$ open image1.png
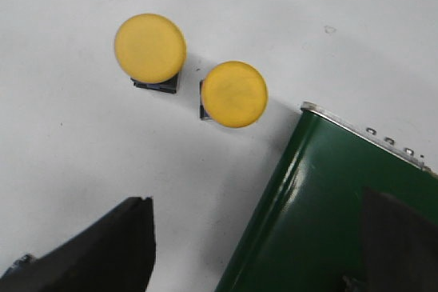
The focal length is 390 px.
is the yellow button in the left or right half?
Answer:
left
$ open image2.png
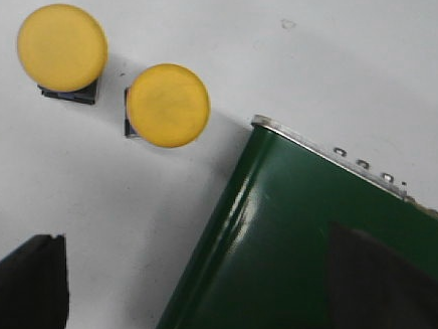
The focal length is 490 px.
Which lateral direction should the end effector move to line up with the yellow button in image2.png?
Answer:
left
